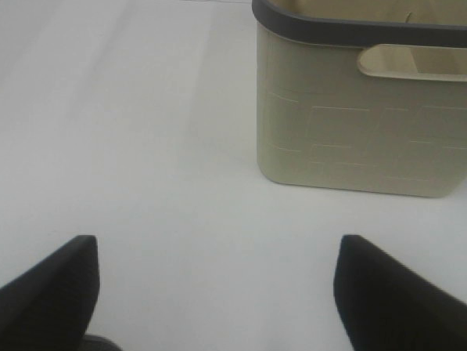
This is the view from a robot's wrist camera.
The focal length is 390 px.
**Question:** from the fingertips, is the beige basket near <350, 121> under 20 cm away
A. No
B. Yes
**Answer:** A

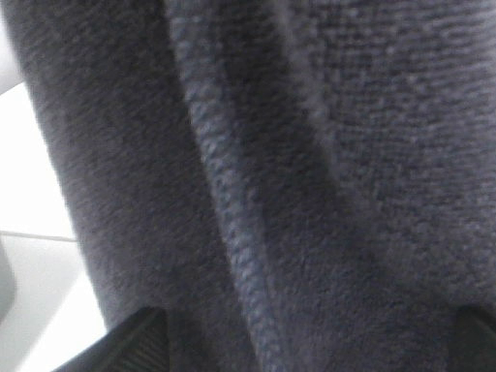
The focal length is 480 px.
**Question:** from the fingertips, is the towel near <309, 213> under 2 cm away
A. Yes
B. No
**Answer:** B

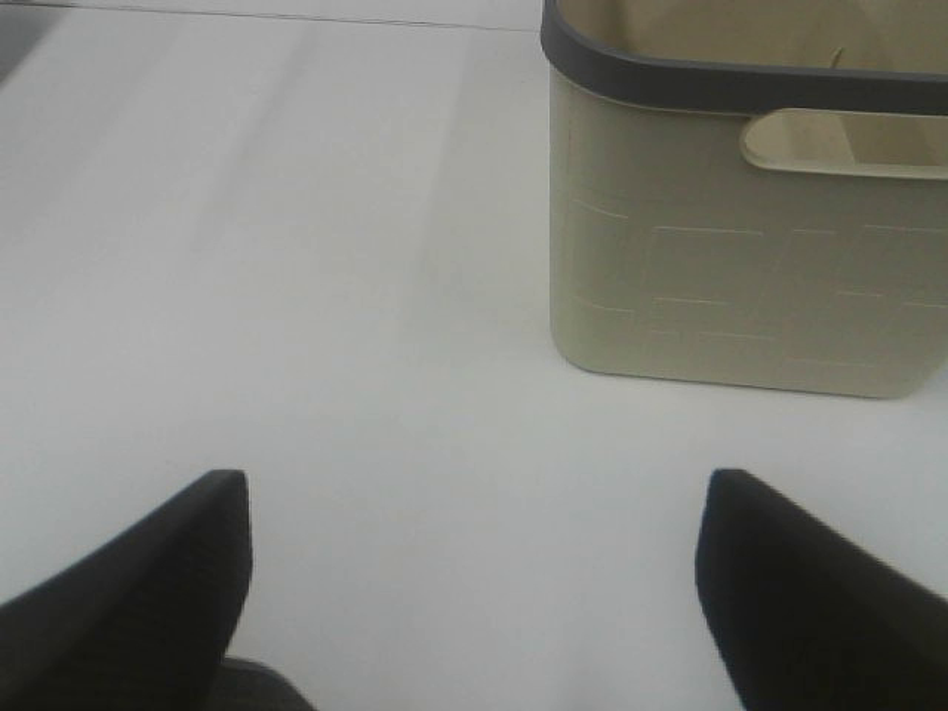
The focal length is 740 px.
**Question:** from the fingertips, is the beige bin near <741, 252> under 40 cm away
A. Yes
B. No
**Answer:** A

